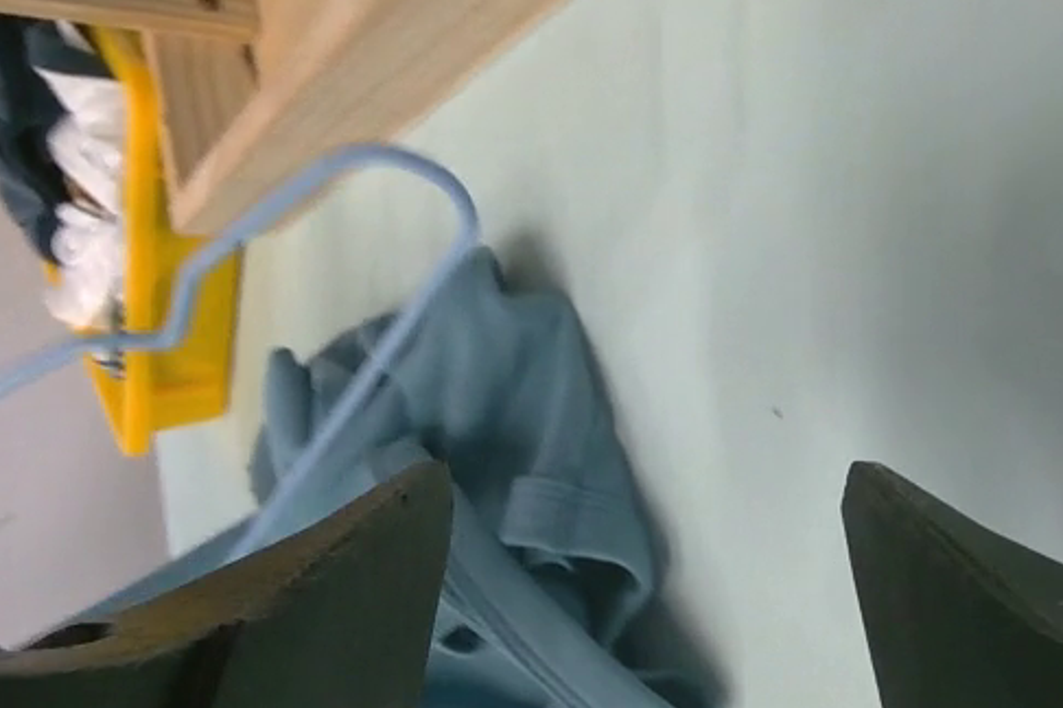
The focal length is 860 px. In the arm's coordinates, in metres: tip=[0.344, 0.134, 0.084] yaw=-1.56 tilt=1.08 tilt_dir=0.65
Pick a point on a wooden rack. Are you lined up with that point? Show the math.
Wooden rack: pixel (296, 49)
Going straight down, the gripper lands at: (876, 435)
Error right in the picture ≈ -0.189 m
Error up in the picture ≈ 0.116 m
Picture right, in the arm's axes = (cos(yaw), sin(yaw)) = (cos(-1.56), sin(-1.56)) = (0.011, -1.000)
Picture up, in the arm's axes = (-sin(yaw), cos(yaw)) = (1.000, 0.011)
Move = error right × picture right + error up × picture up = -0.189 × (0.011, -1.000) + 0.116 × (1.000, 0.011) = (0.114, 0.190) m
Target = tip + move = (0.344, 0.134) + (0.114, 0.190) = (0.458, 0.324) m
Length of the move = √(0.114² + 0.190²) = 0.222 m
Lined up (within 0.02 m)? 0.222 ≥ 0.02, so no
